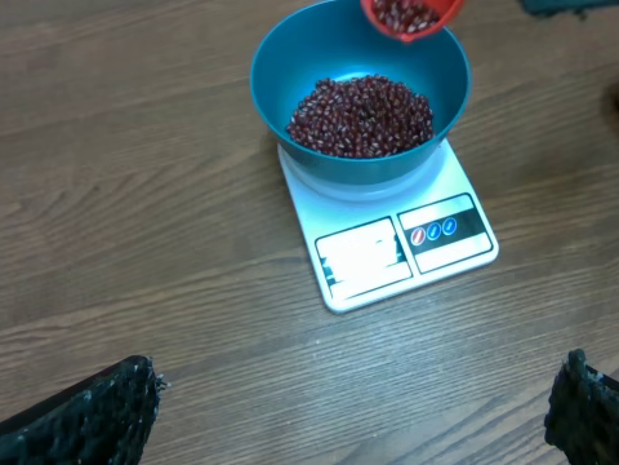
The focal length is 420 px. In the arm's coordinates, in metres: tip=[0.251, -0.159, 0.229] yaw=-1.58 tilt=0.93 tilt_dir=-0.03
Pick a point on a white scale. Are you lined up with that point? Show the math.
White scale: at (399, 233)
Where the gripper would land, going straight down: (352, 426)
Error right in the image ≈ 0.037 m
Error up in the image ≈ 0.146 m
Image right, in the arm's axes = (cos(yaw), sin(yaw)) = (cos(-1.58), sin(-1.58)) = (-0.009, -1.000)
Image up, in the arm's axes = (-sin(yaw), cos(yaw)) = (1.000, -0.009)
Move = error right · image right + error up · image up = 0.037 · (-0.009, -1.000) + 0.146 · (1.000, -0.009) = (0.146, -0.038) m
Target = tip + move = (0.251, -0.159) + (0.146, -0.038) = (0.397, -0.197) m
Distance to move = √(0.146² + (-0.038)²) = 0.151 m
Lined up (within 0.02 m)? 0.151 ≥ 0.02, so no
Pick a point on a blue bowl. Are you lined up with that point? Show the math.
Blue bowl: at (324, 44)
Where the gripper would land, going straight down: (352, 426)
Error right in the image ≈ -0.030 m
Error up in the image ≈ 0.307 m
Image right, in the arm's axes = (cos(yaw), sin(yaw)) = (cos(-1.58), sin(-1.58)) = (-0.009, -1.000)
Image up, in the arm's axes = (-sin(yaw), cos(yaw)) = (1.000, -0.009)
Move = error right · image right + error up · image up = -0.030 · (-0.009, -1.000) + 0.307 · (1.000, -0.009) = (0.307, 0.027) m
Target = tip + move = (0.251, -0.159) + (0.307, 0.027) = (0.558, -0.132) m
Distance to move = √(0.307² + 0.027²) = 0.308 m
Lined up (within 0.02 m)? 0.308 ≥ 0.02, so no
